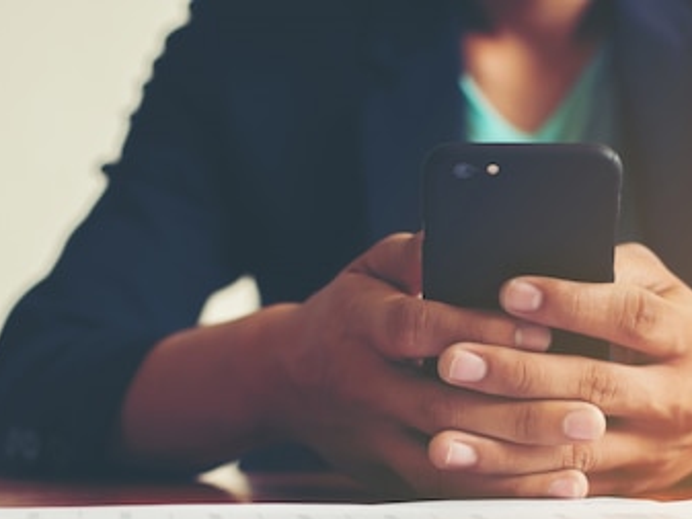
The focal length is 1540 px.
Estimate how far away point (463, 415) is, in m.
0.549
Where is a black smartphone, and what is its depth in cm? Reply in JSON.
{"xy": [518, 220], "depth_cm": 54.0}
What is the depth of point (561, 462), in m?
0.554
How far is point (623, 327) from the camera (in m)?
0.550
